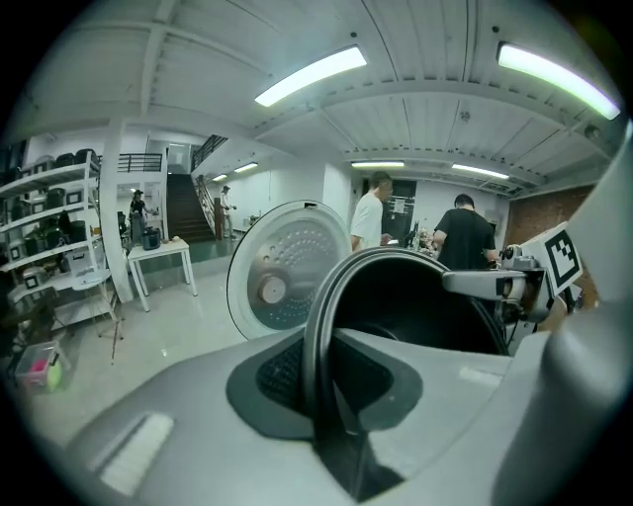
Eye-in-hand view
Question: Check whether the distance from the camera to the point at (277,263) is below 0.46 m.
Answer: Yes.

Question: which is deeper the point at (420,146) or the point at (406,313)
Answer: point at (420,146)

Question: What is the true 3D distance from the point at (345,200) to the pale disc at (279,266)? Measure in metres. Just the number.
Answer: 4.37

